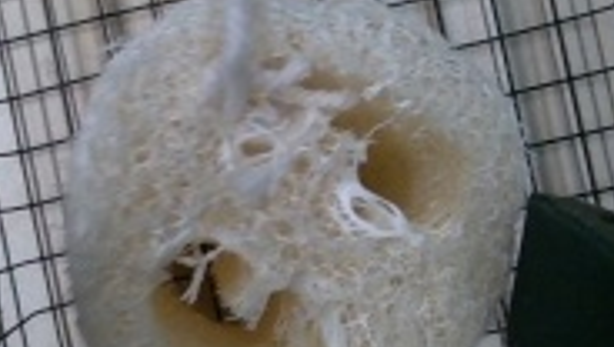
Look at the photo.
Input: The point at (208,211) — depth?
a. 243mm b. 146mm c. 88mm d. 405mm
Output: c
Input: How far from the camera would you say the point at (348,28) is?
a. 33mm b. 53mm c. 86mm
Output: c
Input: Is the separation between the point at (105,48) and the camera under 420mm?
a. No b. Yes
Output: b
Input: how about the point at (318,205), is it farther than 40mm from the camera
a. No b. Yes
Output: b
